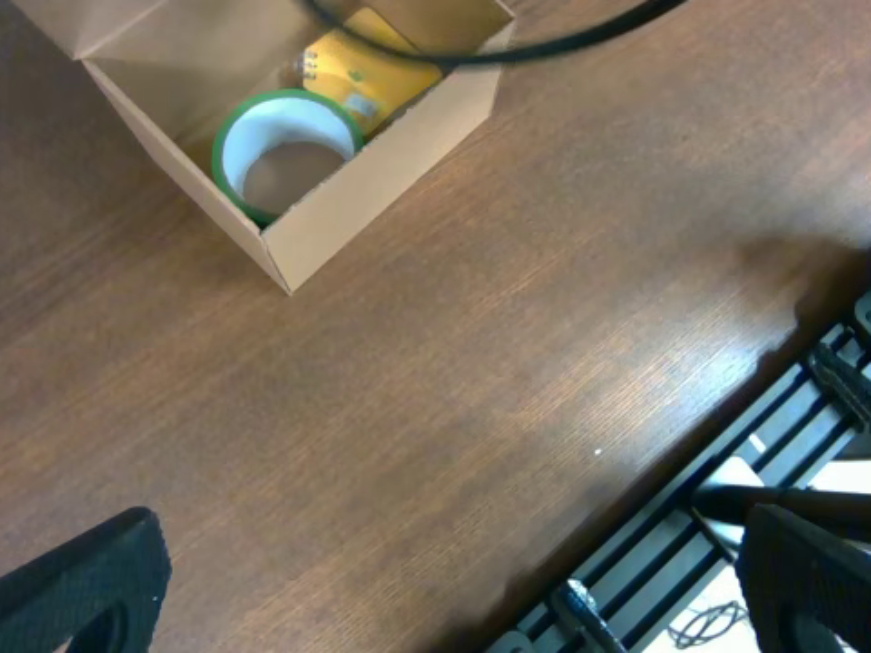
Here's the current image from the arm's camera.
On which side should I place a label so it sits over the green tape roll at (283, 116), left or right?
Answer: left
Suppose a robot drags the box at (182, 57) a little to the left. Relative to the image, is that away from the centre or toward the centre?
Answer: away from the centre
